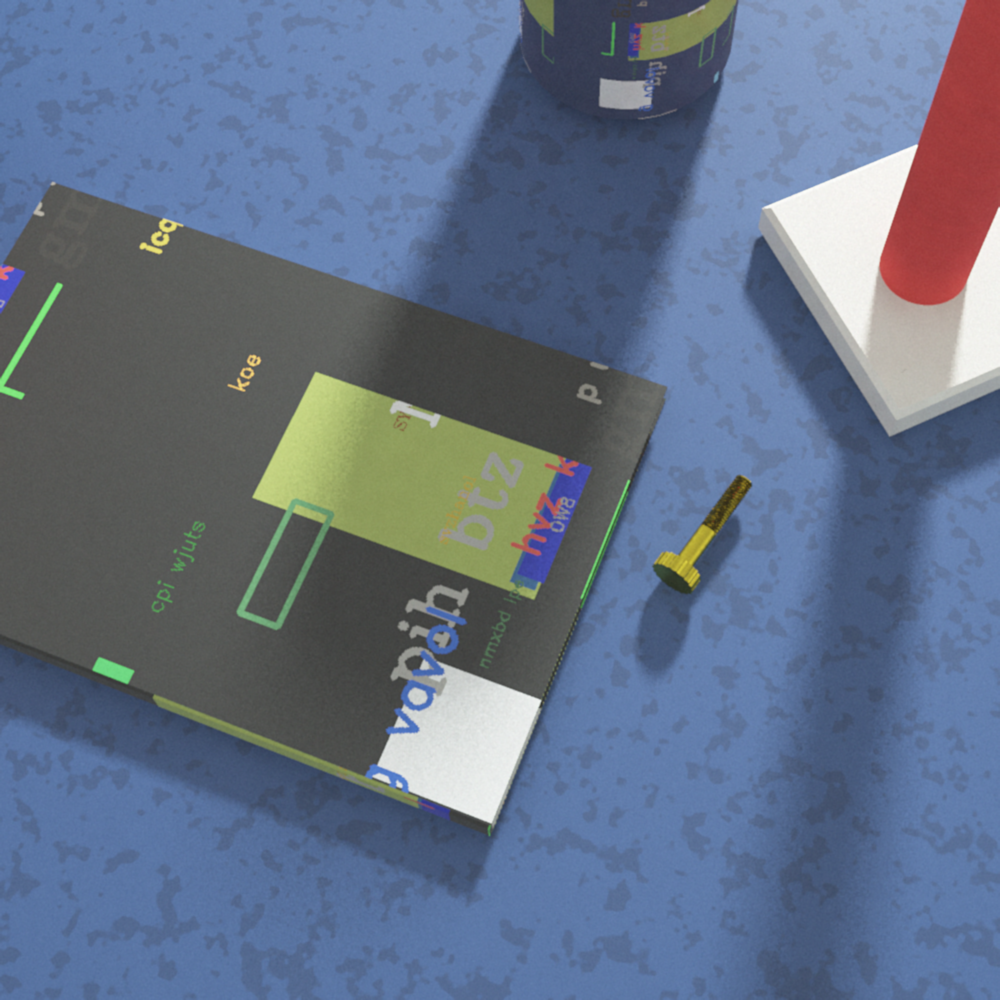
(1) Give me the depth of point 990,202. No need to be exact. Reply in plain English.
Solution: From where the picture was taken, point 990,202 is about 47 cm away.
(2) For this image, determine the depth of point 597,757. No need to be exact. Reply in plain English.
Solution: The z-distance from the camera to point 597,757 is 48 cm.
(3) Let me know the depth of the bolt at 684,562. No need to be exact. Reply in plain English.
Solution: From the look of it, the bolt at 684,562 is 48 cm from the camera.
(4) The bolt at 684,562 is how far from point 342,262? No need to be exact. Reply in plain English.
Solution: Between point 342,262 and the bolt at 684,562, the distance is 16 cm.
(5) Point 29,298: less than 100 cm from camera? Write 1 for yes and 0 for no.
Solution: 1
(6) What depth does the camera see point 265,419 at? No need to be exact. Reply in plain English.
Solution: From the viewpoint of this photo, point 265,419 is 51 cm away.
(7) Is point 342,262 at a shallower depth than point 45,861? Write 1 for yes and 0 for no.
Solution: 0
